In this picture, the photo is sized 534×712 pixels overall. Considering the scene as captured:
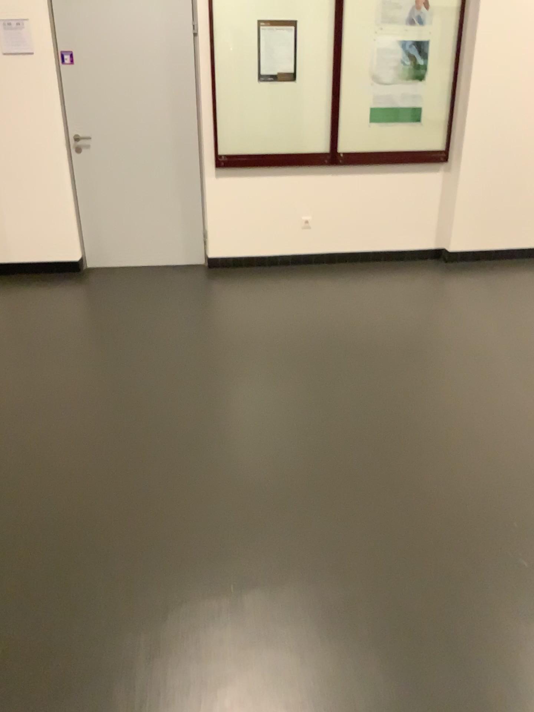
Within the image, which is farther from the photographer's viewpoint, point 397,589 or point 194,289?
point 194,289

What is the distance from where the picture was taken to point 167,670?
1.54 meters

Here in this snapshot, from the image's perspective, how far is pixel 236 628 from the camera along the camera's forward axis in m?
1.66

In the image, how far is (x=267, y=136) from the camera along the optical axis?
455 centimetres

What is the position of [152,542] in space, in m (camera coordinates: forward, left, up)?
(1.98, 0.37, -0.64)

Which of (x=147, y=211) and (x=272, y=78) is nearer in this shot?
(x=272, y=78)

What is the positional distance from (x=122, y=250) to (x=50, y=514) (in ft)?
10.3

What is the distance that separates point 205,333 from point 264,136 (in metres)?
1.86

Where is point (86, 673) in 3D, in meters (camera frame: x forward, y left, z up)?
(1.54, 0.46, -0.84)

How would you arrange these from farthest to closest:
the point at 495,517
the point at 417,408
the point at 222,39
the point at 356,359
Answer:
the point at 222,39 → the point at 356,359 → the point at 417,408 → the point at 495,517

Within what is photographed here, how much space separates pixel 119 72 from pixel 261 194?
1364mm

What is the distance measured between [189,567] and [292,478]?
570mm

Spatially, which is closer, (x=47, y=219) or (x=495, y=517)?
(x=495, y=517)

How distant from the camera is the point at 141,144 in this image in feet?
15.1

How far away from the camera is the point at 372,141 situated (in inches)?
183

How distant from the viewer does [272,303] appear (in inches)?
159

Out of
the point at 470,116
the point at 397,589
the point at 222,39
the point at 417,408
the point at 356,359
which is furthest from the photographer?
the point at 470,116

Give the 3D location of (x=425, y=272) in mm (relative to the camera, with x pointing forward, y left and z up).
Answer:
(4641, -1243, 589)

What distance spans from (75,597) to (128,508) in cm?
41

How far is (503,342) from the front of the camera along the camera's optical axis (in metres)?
3.42

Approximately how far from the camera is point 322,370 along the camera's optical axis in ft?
10.2

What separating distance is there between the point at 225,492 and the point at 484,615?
95 cm

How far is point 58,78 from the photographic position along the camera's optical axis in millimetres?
4270
